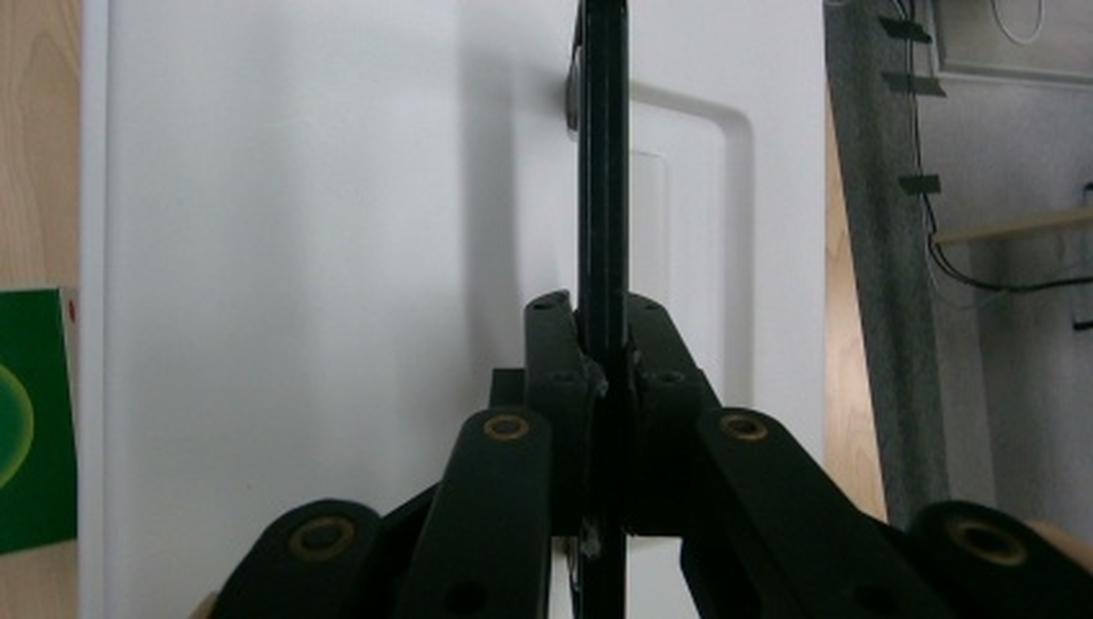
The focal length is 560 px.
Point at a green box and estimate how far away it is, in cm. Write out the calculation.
Location: (34, 310)
Edges: (38, 290), (38, 545)
Apparent size = 545 - 290 = 255 px
Actual size ~ 8.4 cm
Depth = focal length * actual size / apparent size = 560 * 8.4 / 255 = 18.4 cm
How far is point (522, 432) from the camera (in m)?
0.071
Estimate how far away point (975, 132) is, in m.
1.442
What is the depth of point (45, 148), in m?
0.249
